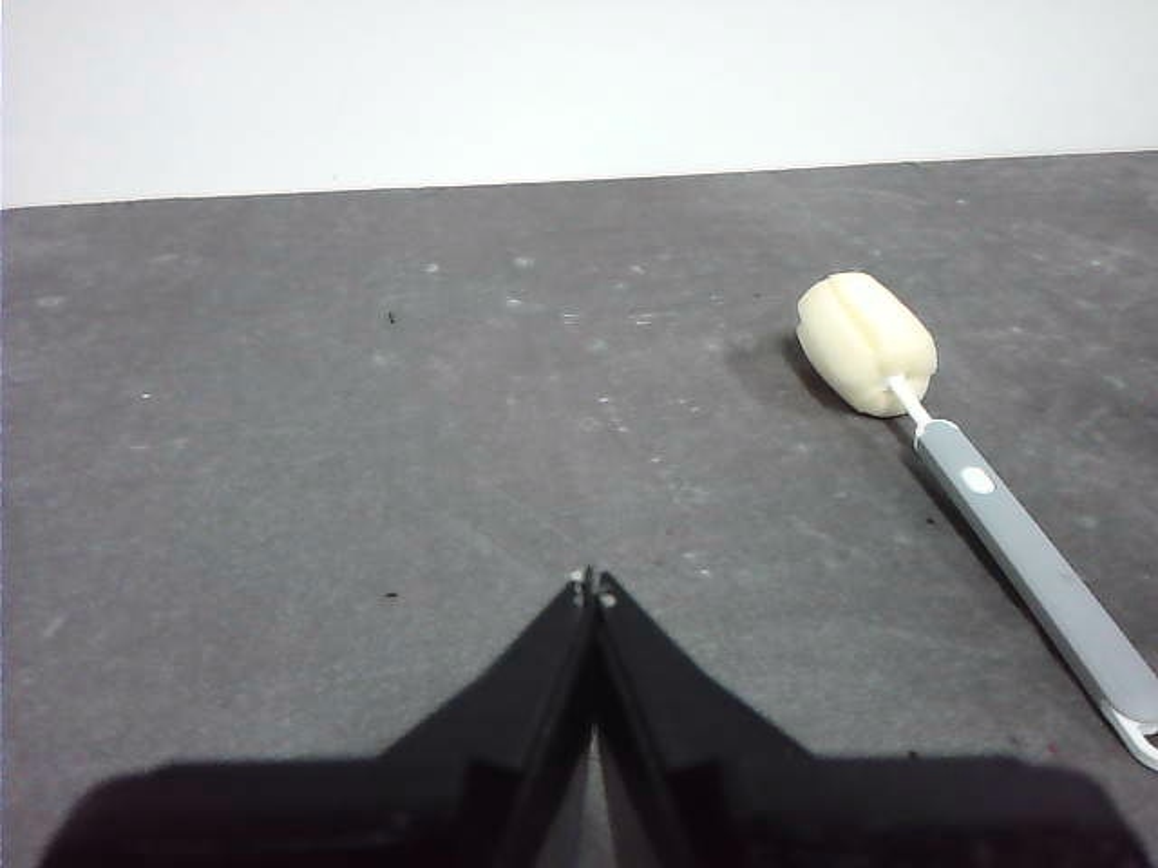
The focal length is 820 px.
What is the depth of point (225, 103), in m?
0.658
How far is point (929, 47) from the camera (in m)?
0.751
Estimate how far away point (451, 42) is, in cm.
66.9
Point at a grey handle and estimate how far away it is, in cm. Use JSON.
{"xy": [1095, 646], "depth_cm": 27.0}
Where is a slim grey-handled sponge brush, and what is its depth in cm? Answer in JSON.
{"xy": [862, 339], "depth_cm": 40.2}
